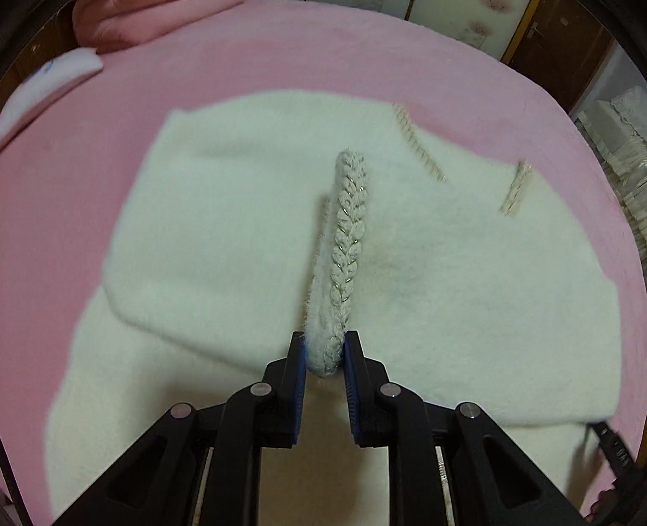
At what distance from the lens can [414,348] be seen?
0.447 feet

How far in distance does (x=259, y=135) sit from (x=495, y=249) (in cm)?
21.6

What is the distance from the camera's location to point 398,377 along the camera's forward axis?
0.414 feet

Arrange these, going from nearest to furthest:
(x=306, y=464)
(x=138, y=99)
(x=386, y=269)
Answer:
1. (x=306, y=464)
2. (x=386, y=269)
3. (x=138, y=99)

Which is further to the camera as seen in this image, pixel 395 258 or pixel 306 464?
pixel 395 258

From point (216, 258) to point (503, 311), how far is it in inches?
7.68

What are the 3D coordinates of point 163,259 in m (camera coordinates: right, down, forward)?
(-0.104, -0.003, 0.147)

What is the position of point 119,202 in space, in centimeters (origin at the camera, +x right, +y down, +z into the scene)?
(-17.2, -5.3, 16.7)

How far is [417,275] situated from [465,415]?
0.344ft

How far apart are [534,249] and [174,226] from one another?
11.47 inches

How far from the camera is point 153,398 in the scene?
0.380 feet

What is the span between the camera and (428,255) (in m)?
0.162

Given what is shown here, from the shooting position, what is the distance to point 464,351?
0.444 ft

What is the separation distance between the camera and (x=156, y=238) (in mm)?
152

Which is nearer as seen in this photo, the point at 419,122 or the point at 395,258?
the point at 395,258

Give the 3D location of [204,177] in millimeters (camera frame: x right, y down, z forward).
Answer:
(-91, -67, 178)

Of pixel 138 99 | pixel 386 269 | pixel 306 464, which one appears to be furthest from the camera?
pixel 138 99

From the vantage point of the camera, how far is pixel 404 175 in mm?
194

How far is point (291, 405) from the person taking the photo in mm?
74

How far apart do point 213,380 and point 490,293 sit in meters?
0.184

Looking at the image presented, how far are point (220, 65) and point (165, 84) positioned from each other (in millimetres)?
90

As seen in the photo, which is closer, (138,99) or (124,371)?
(124,371)

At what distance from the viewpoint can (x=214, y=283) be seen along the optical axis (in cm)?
14.6
